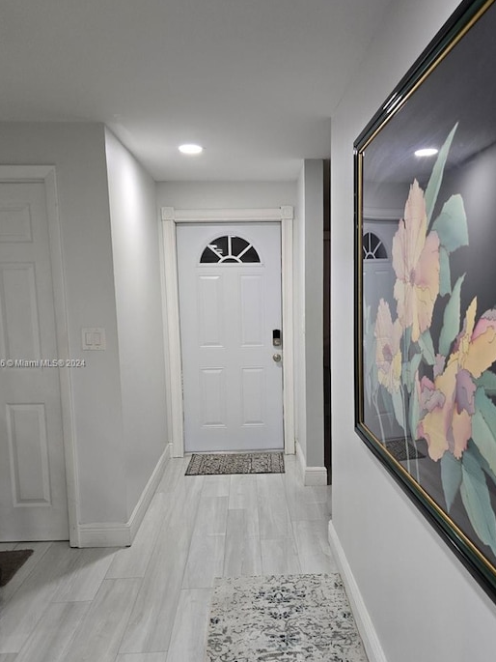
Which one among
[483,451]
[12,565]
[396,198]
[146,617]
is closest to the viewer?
[483,451]

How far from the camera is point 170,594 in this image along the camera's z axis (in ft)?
8.06

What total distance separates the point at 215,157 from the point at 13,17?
184cm

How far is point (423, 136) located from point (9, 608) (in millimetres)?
2564

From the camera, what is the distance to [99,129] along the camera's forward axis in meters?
2.85

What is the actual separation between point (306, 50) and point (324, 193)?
2060mm

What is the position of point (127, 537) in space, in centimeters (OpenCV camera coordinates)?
(-69, 118, 298)

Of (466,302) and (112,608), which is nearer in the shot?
(466,302)

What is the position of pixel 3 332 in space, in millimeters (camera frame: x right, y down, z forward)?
(-1348, 15, 2977)

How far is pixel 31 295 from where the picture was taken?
9.71ft

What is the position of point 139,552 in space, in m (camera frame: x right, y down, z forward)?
(-0.61, 1.23, 2.91)

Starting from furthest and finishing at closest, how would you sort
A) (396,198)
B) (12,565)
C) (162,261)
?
(162,261)
(12,565)
(396,198)

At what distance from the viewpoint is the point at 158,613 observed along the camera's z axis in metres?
2.31

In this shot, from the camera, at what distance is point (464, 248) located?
3.49 ft

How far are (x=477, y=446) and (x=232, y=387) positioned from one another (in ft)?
11.8

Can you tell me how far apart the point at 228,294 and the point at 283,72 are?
2411 millimetres

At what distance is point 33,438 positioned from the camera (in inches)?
119

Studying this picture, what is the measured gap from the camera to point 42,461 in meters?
3.03

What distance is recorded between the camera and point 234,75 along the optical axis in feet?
7.31

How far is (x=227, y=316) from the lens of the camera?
4495 millimetres

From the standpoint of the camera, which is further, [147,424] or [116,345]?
[147,424]

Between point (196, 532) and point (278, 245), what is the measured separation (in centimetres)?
240

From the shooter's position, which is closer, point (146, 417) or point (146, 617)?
point (146, 617)
